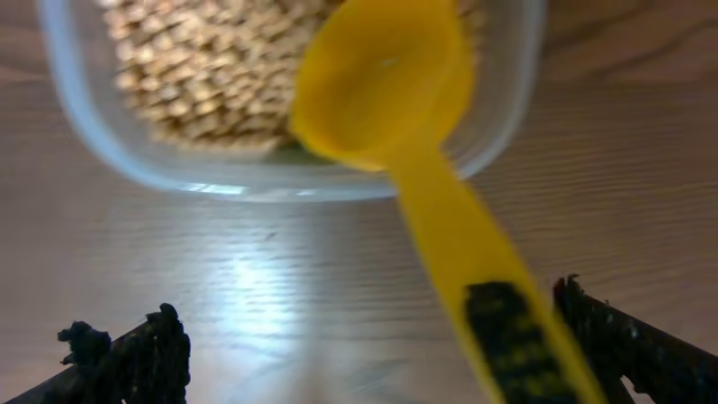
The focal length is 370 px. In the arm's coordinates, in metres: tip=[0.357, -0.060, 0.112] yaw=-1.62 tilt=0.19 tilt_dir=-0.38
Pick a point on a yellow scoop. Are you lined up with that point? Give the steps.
Yellow scoop: pixel (348, 117)
Spot straight below the gripper: (343, 207)
Offset right in the image ≈ 0.000 m
Offset up in the image ≈ 0.053 m
Image right, in the arm's axes = (cos(yaw), sin(yaw)) = (cos(-1.62), sin(-1.62)) = (-0.049, -0.999)
Image up, in the arm's axes = (-sin(yaw), cos(yaw)) = (0.999, -0.049)
Move = offset right × image right + offset up × image up = 0.000 × (-0.049, -0.999) + 0.053 × (0.999, -0.049) = (0.053, -0.003) m
New position = tip + move = (0.357, -0.060) + (0.053, -0.003) = (0.410, -0.063) m
Distance to move = √(0.053² + (-0.003)²) = 0.053 m
Lined up (within 0.02 m)? 0.053 ≥ 0.02, so no
